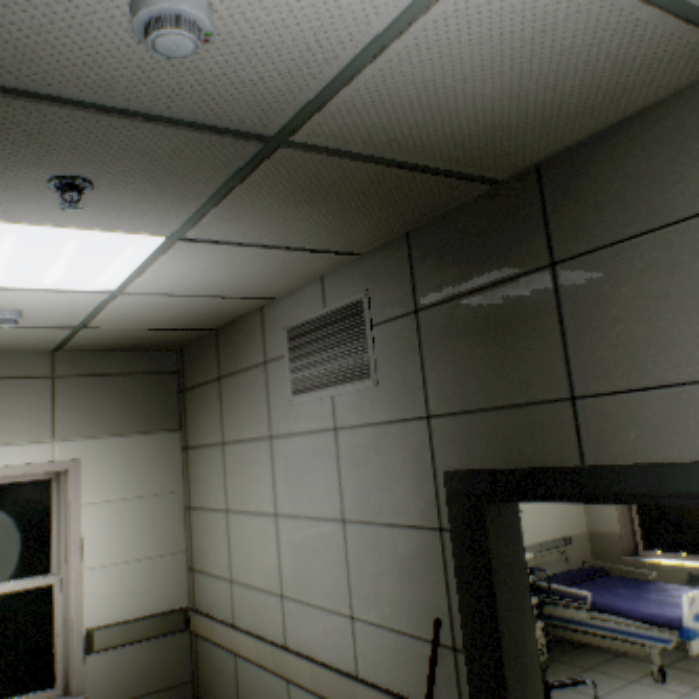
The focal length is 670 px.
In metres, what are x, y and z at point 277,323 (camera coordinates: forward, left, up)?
(4.30, 0.46, 0.17)

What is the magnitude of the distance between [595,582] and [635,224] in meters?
5.97

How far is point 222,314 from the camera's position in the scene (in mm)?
4582

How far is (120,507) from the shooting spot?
5481mm

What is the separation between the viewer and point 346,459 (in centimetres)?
361

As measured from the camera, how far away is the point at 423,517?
3063 mm

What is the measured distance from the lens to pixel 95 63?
1.58 metres

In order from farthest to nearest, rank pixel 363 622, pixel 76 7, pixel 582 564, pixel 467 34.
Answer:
1. pixel 582 564
2. pixel 363 622
3. pixel 467 34
4. pixel 76 7

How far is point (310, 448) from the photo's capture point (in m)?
3.94

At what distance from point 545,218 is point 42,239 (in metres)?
2.01

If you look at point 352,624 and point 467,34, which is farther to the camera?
point 352,624

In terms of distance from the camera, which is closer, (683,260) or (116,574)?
(683,260)

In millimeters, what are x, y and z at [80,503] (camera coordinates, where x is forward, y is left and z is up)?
(5314, 2070, -1177)

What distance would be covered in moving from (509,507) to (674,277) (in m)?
1.23

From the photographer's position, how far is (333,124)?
6.51ft

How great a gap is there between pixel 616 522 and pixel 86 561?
5837 millimetres

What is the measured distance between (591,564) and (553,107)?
7.46 m

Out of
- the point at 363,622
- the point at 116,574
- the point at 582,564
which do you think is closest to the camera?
the point at 363,622

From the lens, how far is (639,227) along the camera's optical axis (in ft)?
6.92

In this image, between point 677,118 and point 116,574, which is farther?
point 116,574

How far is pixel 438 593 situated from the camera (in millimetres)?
2983

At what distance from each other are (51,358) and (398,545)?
348 centimetres

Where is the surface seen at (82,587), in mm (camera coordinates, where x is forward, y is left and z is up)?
(5229, 2008, -1783)
